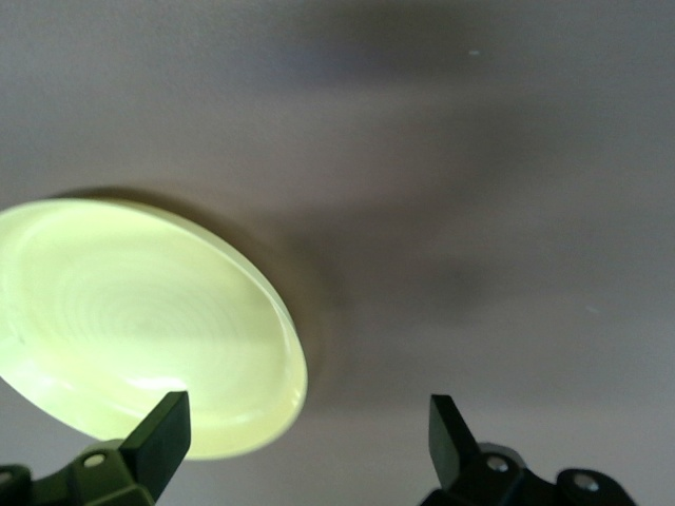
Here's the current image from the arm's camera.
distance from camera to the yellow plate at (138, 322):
0.227 meters
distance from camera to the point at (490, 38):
0.140 meters
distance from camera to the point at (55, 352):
0.246 meters
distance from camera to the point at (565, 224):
0.174 meters
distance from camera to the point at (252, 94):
0.158 meters
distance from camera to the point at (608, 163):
0.159 meters
